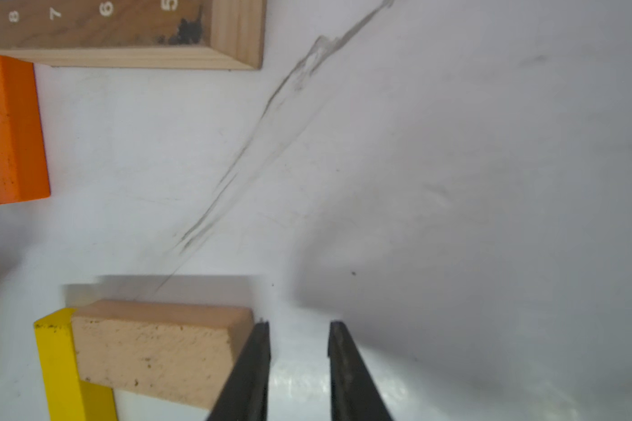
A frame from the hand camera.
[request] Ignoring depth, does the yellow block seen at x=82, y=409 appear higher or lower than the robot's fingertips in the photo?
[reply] The yellow block seen at x=82, y=409 is lower in the photo.
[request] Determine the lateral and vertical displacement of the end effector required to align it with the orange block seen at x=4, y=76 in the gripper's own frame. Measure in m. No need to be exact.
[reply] Aligning the claw with the orange block seen at x=4, y=76 in the end effector's frame takes 0.14 metres to the left and 0.06 metres up.
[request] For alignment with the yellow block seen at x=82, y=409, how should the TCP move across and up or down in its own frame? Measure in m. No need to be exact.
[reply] Move 0.09 metres to the left and 0.06 metres down.
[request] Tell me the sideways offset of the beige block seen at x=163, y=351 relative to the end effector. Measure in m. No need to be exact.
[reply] It's 0.05 metres to the left.
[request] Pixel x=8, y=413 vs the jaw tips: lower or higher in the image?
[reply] In the image, pixel x=8, y=413 appears lower than the jaw tips.
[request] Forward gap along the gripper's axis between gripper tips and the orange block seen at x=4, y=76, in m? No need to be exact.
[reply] The orange block seen at x=4, y=76: 0.08 metres.
